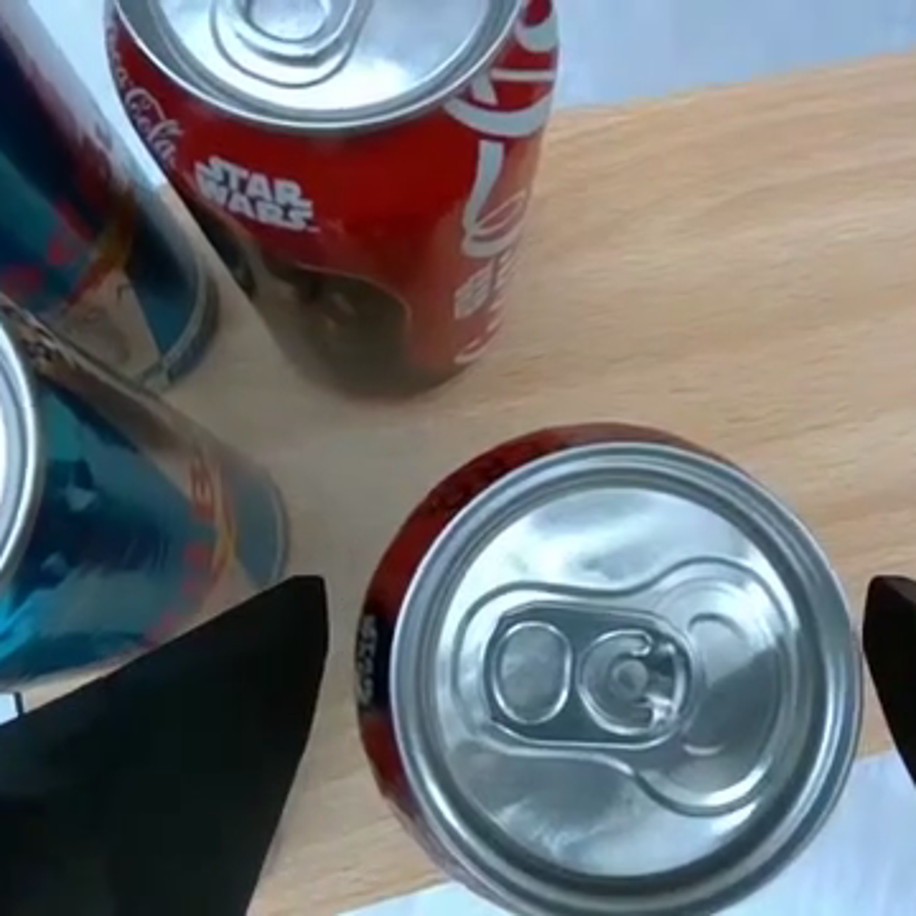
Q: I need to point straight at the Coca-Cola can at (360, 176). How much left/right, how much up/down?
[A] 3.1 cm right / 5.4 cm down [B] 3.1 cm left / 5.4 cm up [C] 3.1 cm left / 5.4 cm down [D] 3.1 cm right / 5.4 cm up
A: [B] 3.1 cm left / 5.4 cm up
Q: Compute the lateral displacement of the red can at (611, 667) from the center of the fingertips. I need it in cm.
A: 0.1 cm right
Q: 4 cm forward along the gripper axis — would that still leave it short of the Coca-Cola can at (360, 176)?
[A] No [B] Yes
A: [A] No
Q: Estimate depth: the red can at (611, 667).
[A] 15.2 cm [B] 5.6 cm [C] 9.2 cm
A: [C] 9.2 cm
